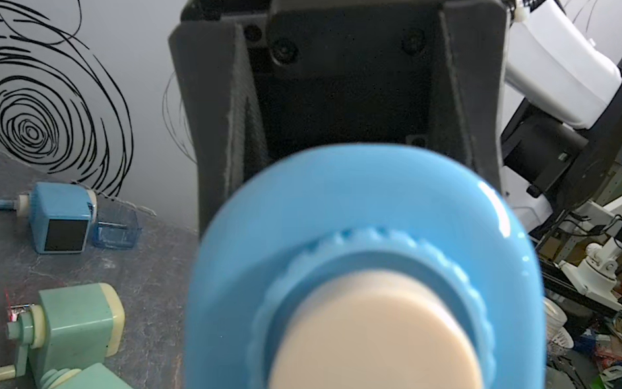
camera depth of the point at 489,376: 6.2 cm
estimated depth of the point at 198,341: 6.8 cm
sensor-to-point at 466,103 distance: 11.2 cm
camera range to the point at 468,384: 5.3 cm
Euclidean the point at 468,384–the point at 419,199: 2.5 cm
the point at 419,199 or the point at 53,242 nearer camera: the point at 419,199
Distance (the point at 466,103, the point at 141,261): 59.2 cm
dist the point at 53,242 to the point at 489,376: 60.7 cm
